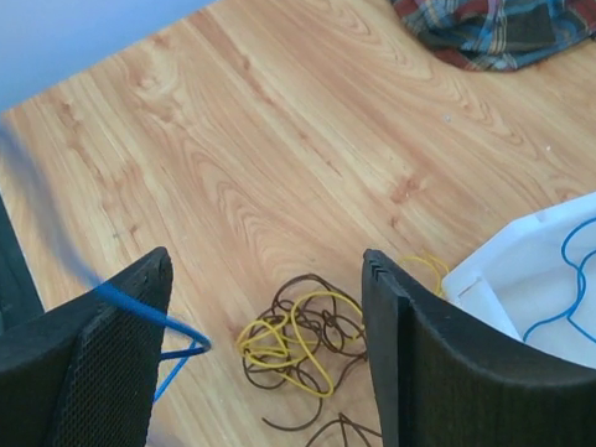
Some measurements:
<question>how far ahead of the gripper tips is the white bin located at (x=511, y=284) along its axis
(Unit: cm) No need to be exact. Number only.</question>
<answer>10</answer>
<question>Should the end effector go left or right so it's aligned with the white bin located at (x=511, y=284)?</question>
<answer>right</answer>
